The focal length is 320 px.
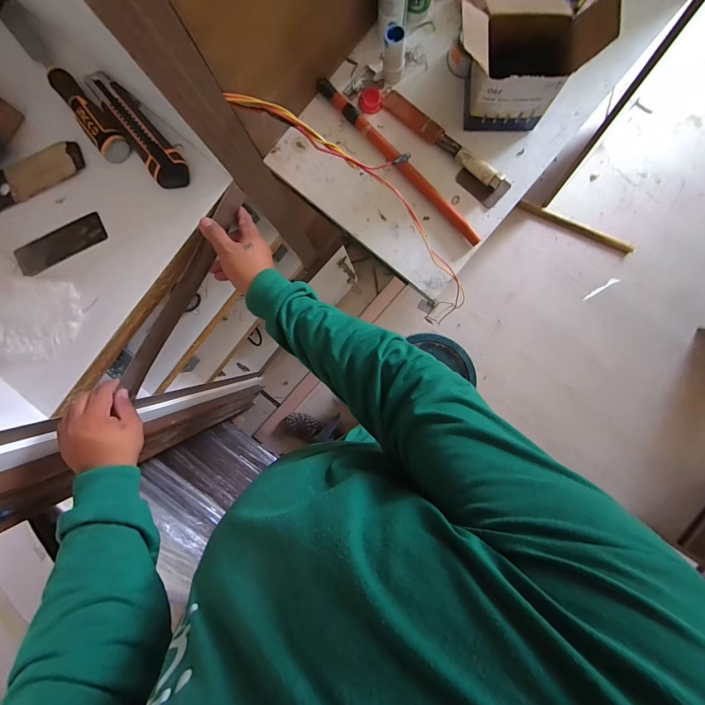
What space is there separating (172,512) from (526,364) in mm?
1292

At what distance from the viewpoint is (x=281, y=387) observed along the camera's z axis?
134.8cm

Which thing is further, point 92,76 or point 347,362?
point 92,76

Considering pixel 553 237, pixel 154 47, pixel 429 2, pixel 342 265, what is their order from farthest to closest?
pixel 553 237 → pixel 342 265 → pixel 429 2 → pixel 154 47

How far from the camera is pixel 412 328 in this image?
130.5 cm

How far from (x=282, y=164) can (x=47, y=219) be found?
14.25 inches

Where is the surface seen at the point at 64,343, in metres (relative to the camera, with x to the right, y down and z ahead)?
(-0.400, -0.012, 0.451)

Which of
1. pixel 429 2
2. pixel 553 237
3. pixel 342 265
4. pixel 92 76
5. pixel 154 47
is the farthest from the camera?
pixel 553 237

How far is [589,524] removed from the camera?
7.28 inches

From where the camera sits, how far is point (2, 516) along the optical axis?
0.432m

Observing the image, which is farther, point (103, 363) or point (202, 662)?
point (103, 363)

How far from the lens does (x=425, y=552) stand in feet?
0.662

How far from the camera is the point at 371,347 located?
0.373m

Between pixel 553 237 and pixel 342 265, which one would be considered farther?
pixel 553 237

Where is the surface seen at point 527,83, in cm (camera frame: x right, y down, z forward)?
(25.2, -38.6, 46.6)

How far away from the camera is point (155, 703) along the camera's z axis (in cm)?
21.8

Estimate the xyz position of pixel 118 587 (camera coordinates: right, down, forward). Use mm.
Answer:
(-250, 251, 347)

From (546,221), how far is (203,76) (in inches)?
52.59

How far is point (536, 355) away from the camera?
130.0 centimetres

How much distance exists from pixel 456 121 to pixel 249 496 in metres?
0.719

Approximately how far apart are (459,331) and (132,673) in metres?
1.250

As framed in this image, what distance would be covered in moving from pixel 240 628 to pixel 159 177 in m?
0.501

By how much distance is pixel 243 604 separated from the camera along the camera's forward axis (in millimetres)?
247
